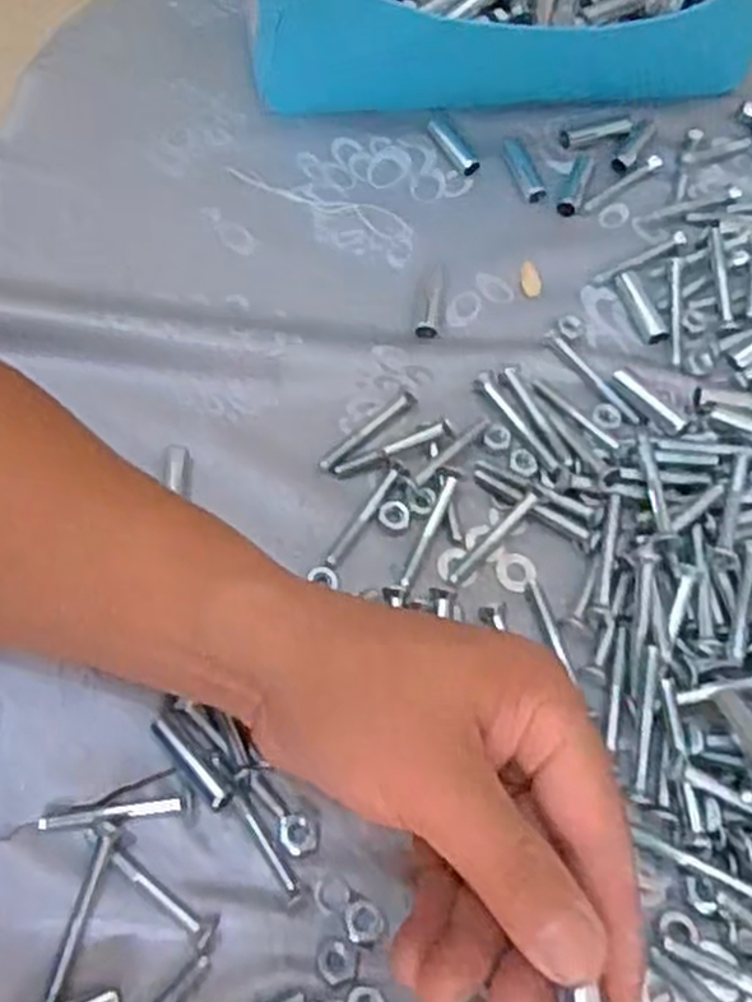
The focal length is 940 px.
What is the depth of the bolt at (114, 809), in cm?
33.7
